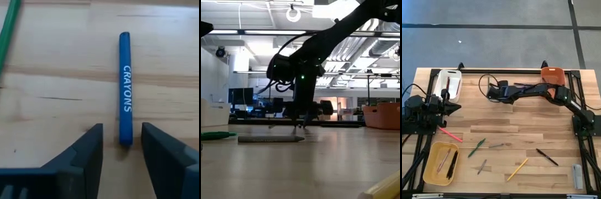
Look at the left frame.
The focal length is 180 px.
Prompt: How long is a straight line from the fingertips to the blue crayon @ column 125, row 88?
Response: Approximately 2.6 centimetres

